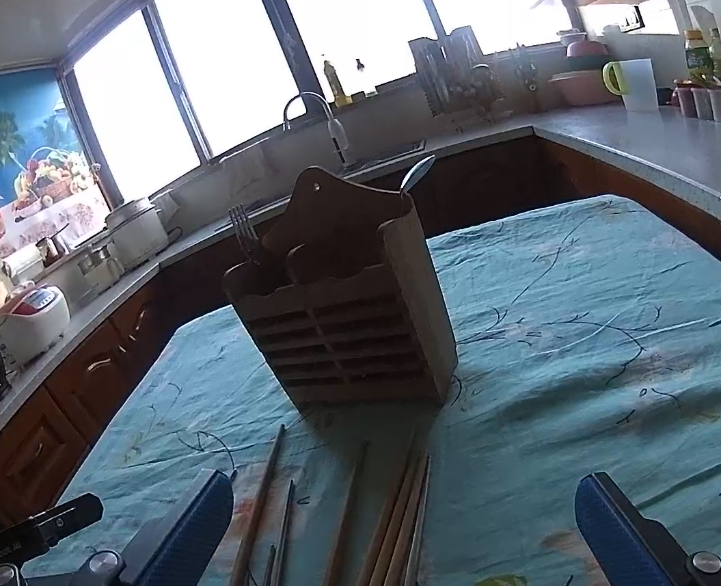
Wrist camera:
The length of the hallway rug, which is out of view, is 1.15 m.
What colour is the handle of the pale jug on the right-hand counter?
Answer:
Yellow-green
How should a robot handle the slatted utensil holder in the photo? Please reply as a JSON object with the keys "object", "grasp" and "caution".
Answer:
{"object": "slatted utensil holder", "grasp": "Grip a side panel firmly and keep the holder upright while lifting.", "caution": "Move slowly so that the utensils inside do not fall out."}
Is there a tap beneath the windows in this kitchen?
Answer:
Yes, a curved tap stands beneath the windows.
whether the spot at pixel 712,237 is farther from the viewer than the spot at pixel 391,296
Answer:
Yes.
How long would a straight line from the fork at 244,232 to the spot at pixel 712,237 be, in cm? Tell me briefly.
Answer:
roughly 49.9 cm
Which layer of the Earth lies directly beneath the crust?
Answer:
The mantle
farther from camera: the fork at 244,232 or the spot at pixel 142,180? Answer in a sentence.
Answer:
That's the spot at pixel 142,180.
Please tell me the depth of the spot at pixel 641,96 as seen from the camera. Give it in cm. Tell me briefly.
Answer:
About 90.5 cm from the camera.
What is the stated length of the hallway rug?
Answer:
The stated length of the hallway rug is 1.15 m.
